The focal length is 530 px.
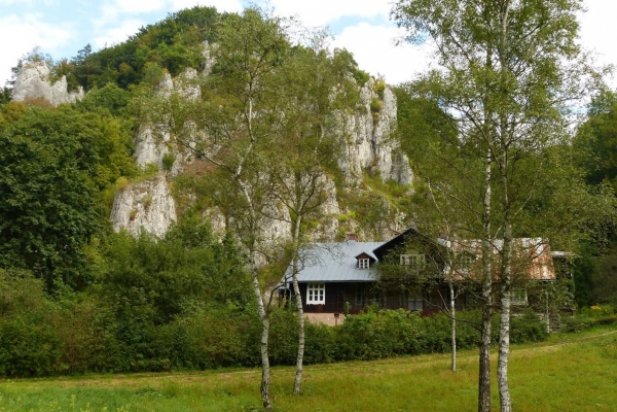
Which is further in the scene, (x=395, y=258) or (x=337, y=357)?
(x=337, y=357)

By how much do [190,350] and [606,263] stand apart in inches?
1227

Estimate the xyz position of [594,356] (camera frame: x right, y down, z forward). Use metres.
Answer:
(11.76, 6.19, 21.70)

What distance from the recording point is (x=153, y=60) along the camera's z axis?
72.2m

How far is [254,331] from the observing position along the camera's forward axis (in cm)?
2436

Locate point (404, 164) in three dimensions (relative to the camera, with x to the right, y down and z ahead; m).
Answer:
(3.13, -1.35, 17.19)

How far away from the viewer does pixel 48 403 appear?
1374 centimetres

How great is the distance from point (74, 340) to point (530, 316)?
23.3 meters

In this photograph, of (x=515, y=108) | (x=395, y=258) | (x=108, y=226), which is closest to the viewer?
(x=515, y=108)

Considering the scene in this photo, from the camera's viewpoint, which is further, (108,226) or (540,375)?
(108,226)

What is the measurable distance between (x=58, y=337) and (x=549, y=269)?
1855 centimetres

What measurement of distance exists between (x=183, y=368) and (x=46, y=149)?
831 inches

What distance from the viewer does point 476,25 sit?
1418cm

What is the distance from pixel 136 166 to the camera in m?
51.0

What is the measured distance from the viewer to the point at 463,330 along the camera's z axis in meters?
28.6

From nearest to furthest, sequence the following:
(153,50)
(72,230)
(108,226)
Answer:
(72,230) < (108,226) < (153,50)

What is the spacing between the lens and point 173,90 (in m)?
16.9

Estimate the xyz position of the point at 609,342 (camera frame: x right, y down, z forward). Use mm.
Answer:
(14363, 6506, 25234)

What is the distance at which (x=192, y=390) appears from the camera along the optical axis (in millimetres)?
17078

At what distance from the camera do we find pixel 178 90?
1705 cm

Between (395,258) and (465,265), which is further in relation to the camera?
(395,258)

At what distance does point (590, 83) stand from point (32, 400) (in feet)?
53.3

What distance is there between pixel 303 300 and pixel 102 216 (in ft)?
56.4
